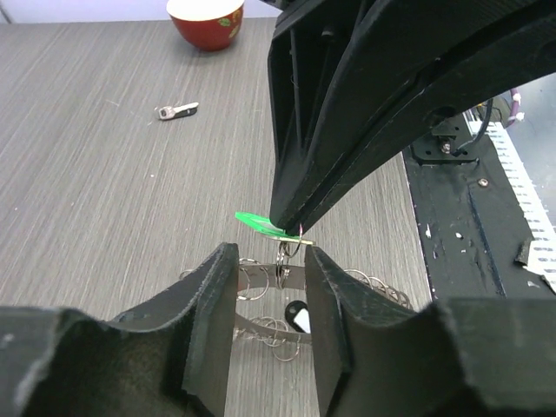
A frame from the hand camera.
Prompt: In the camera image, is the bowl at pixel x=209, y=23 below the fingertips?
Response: no

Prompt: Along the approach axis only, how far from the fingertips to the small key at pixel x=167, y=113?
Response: 30.7 cm

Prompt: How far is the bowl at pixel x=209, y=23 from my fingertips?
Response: 44.4 cm

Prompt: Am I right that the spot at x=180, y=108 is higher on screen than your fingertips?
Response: yes

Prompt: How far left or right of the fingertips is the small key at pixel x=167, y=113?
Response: left by 14.2 cm

